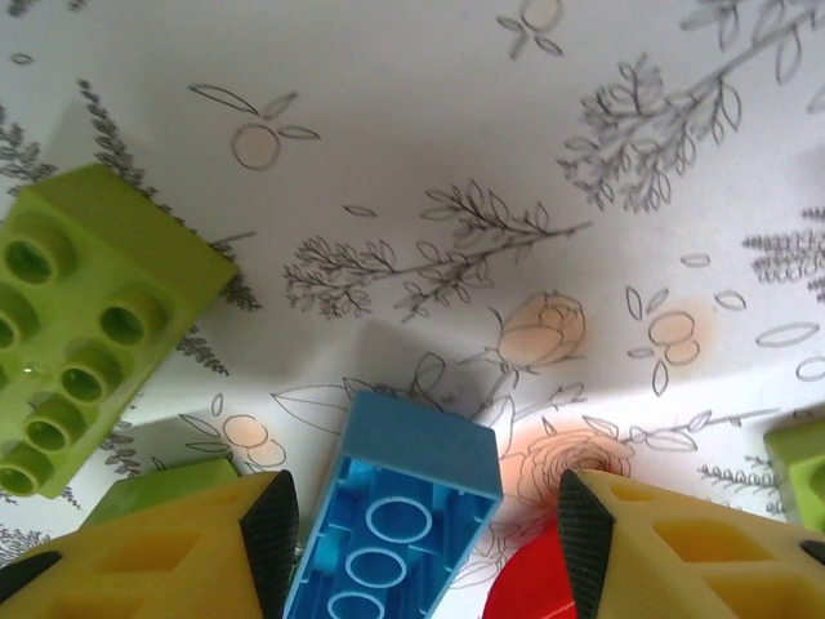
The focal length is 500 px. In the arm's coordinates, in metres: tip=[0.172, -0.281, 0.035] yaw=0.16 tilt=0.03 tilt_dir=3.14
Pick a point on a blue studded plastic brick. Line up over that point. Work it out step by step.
Blue studded plastic brick: pixel (413, 451)
Spot straight below the gripper: (426, 477)
Offset right in the image ~ -0.003 m
Offset up in the image ~ 0.005 m
Image right, in the arm's axes = (cos(yaw), sin(yaw)) = (cos(0.16), sin(0.16)) = (0.987, 0.159)
Image up, in the arm's axes = (-sin(yaw), cos(yaw)) = (-0.159, 0.987)
Move = offset right * image right + offset up * image up = -0.003 * (0.987, 0.159) + 0.005 * (-0.159, 0.987) = (-0.004, 0.004) m
New position = tip + move = (0.172, -0.281) + (-0.004, 0.004) = (0.168, -0.277) m
Distance to move = sqrt((-0.004)**2 + 0.004**2) = 0.006 m
Already lined up (within 0.02 m)? 0.006 < 0.02, so yes
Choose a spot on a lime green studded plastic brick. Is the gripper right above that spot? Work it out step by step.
Lime green studded plastic brick: pixel (90, 329)
Spot straight below the gripper: (426, 477)
Offset right in the image ~ -0.058 m
Offset up in the image ~ 0.033 m
Image right, in the arm's axes = (cos(yaw), sin(yaw)) = (cos(0.16), sin(0.16)) = (0.987, 0.159)
Image up, in the arm's axes = (-sin(yaw), cos(yaw)) = (-0.159, 0.987)
Move = offset right * image right + offset up * image up = -0.058 * (0.987, 0.159) + 0.033 * (-0.159, 0.987) = (-0.062, 0.023) m
New position = tip + move = (0.172, -0.281) + (-0.062, 0.023) = (0.110, -0.258) m
Distance to move = sqrt((-0.062)**2 + 0.023**2) = 0.066 m
Lined up (within 0.02 m)? 0.066 >= 0.02, so no
